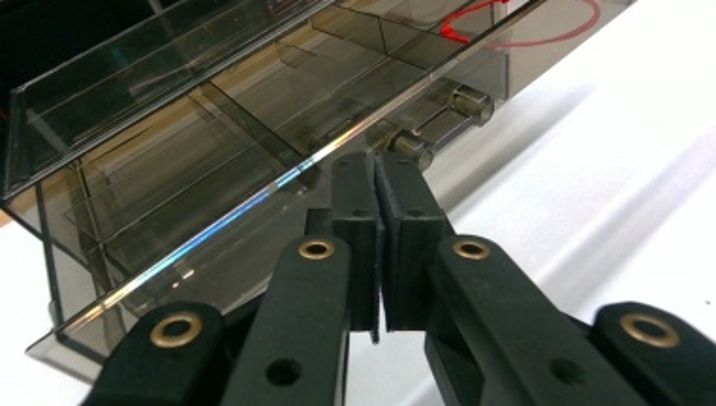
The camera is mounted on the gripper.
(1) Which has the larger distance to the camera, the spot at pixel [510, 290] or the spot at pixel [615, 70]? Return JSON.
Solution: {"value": "spot at pixel [615, 70]"}
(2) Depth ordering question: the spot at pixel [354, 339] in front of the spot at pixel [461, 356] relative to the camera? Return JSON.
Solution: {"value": false}
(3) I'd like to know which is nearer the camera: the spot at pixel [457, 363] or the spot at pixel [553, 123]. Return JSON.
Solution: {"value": "spot at pixel [457, 363]"}
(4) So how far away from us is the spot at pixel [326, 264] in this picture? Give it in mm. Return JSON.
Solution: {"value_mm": 71}
